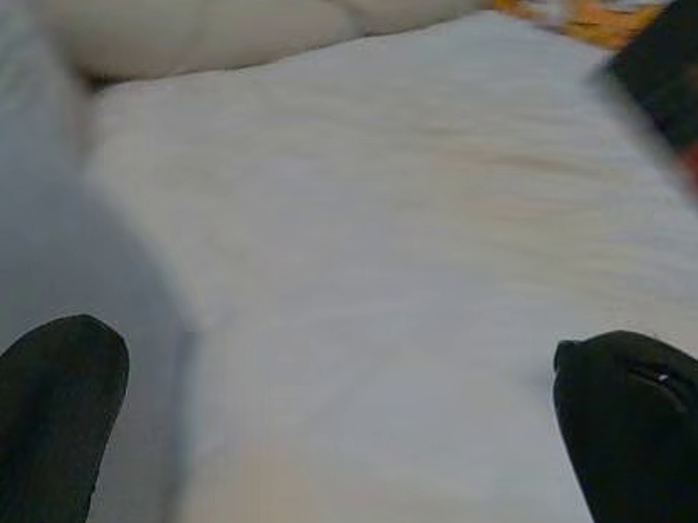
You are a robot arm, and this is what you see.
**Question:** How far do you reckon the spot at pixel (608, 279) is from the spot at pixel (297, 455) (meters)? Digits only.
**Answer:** 0.28

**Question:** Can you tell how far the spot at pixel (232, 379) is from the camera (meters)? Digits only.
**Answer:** 0.44

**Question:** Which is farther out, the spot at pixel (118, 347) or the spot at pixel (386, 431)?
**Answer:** spot at pixel (386, 431)

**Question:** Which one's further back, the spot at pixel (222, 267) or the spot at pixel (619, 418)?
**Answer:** spot at pixel (222, 267)

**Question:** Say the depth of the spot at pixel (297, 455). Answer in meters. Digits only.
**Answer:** 0.38

